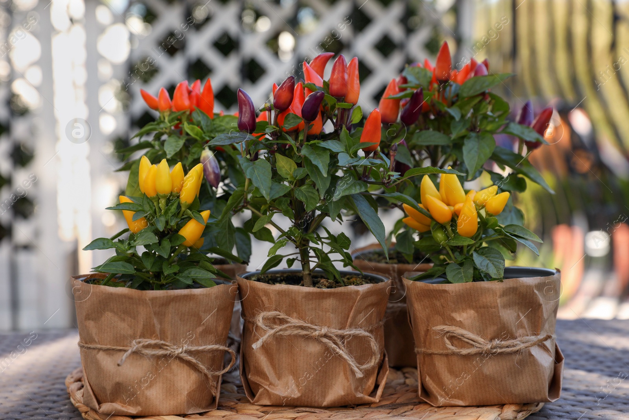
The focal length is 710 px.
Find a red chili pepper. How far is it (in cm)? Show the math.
Position in the image: (353, 82)
Edge pixels: (353, 104), (354, 57)
Size in pixels = sqrt((354 - 353)**2 + (104 - 57)**2) = 47 px
Real size ~ 3.6 cm
Depth = focal length * real size / size in pixels = 710 * 3.6 / 47 = 54.4 cm
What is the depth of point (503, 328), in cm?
53.9
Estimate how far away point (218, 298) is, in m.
0.542
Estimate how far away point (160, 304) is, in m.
0.523
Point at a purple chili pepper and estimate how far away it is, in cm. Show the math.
Position in the image: (245, 112)
Edge pixels: (241, 89), (249, 133)
Size in pixels = sqrt((249 - 241)**2 + (133 - 89)**2) = 45 px
Real size ~ 3.4 cm
Depth = focal length * real size / size in pixels = 710 * 3.4 / 45 = 53.6 cm
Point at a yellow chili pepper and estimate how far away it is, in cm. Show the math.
Position in the image: (190, 187)
Edge pixels: (183, 208), (199, 163)
Size in pixels = sqrt((199 - 183)**2 + (208 - 163)**2) = 48 px
Real size ~ 3.6 cm
Depth = focal length * real size / size in pixels = 710 * 3.6 / 48 = 53.2 cm
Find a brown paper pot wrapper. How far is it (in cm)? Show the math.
Position in the image: (150, 324)
Edge pixels: (81, 349), (225, 344)
Size in pixels = sqrt((225 - 81)**2 + (349 - 344)**2) = 144 px
Real size ~ 10.7 cm
Depth = focal length * real size / size in pixels = 710 * 10.7 / 144 = 52.8 cm
